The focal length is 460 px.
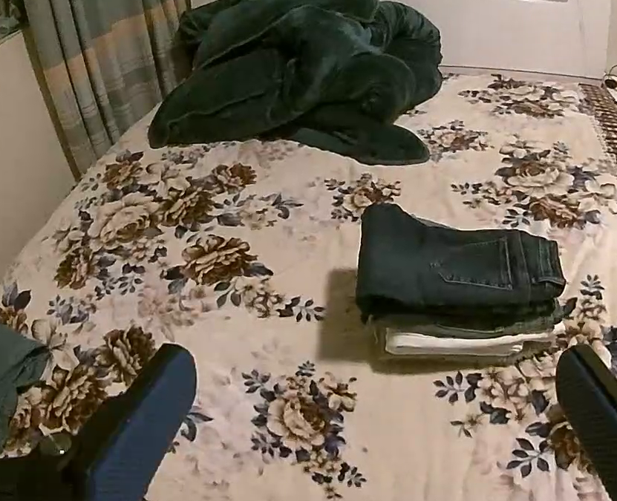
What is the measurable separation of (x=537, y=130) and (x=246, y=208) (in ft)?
2.993

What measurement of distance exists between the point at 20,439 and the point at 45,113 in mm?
1065

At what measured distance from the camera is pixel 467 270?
681mm

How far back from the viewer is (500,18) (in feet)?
4.975

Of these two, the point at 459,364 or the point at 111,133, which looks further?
the point at 111,133

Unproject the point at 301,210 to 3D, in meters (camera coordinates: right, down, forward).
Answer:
(-0.016, -0.093, 1.071)

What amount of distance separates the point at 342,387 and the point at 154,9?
1643mm

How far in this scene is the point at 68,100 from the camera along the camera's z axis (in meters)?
1.315

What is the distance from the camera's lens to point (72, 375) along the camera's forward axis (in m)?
0.792

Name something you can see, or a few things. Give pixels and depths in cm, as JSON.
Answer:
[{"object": "bed", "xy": [234, 453], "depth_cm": 66.6}]

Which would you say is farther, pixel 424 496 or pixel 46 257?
pixel 46 257

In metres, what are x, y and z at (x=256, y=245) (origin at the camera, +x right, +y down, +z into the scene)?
(-0.114, -0.011, 0.996)

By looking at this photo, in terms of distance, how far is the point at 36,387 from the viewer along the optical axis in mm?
774

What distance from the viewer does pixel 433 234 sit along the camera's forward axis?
2.472 feet

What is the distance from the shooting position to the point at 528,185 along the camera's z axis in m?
1.061

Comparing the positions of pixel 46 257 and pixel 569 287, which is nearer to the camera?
pixel 569 287

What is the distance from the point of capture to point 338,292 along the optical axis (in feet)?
2.873

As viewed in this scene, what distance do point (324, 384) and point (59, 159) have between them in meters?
1.244
